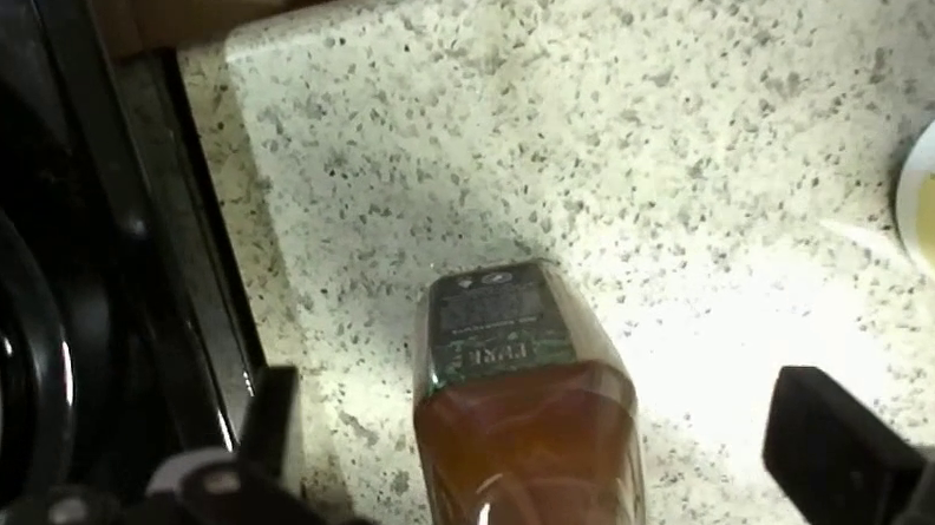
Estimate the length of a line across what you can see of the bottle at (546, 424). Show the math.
True size ≈ 6.0 cm
Edges: (416, 434), (635, 418)
Size in the image = √((635 - 416)² + (434 - 418)²) = 220 px
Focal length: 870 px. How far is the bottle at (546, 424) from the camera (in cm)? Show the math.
Depth = focal length × true size / size in the image = 870 × 6.0 / 220 = 23.7 cm
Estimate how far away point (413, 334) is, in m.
0.363
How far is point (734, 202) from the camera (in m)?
0.341
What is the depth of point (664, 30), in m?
0.322
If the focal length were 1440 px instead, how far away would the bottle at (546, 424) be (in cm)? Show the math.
Depth = focal length × true size / size in the image = 1440 × 6.0 / 220 = 39.3 cm
